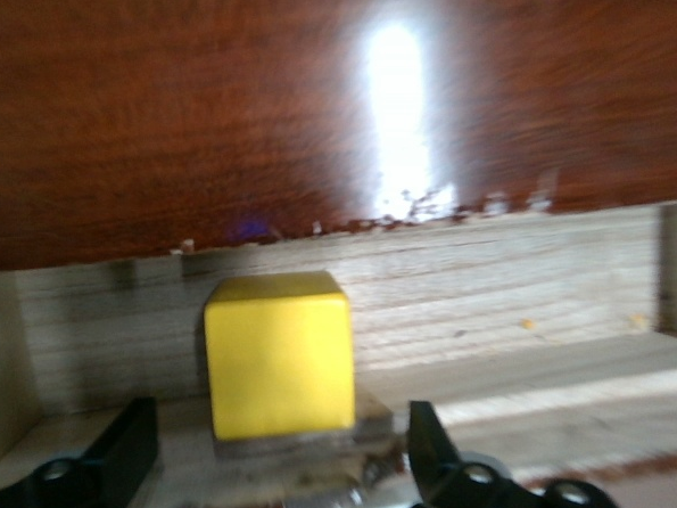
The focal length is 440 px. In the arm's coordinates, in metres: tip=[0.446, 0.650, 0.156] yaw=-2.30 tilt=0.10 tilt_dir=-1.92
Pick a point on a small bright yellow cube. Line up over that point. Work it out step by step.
Small bright yellow cube: pixel (279, 329)
Spot straight below the gripper: (286, 412)
Offset right in the picture ≈ -0.002 m
Offset up in the picture ≈ 0.036 m
Picture right, in the arm's axes = (cos(yaw), sin(yaw)) = (cos(-2.30), sin(-2.30)) = (-0.666, -0.746)
Picture up, in the arm's axes = (-sin(yaw), cos(yaw)) = (0.746, -0.666)
Move = offset right × picture right + offset up × picture up = -0.002 × (-0.666, -0.746) + 0.036 × (0.746, -0.666) = (0.028, -0.022) m
Target = tip + move = (0.446, 0.650) + (0.028, -0.022) = (0.474, 0.628) m
Length of the move = √(0.028² + (-0.022)²) = 0.036 m
Lined up already (within 0.02 m)? 0.036 ≥ 0.02, so no
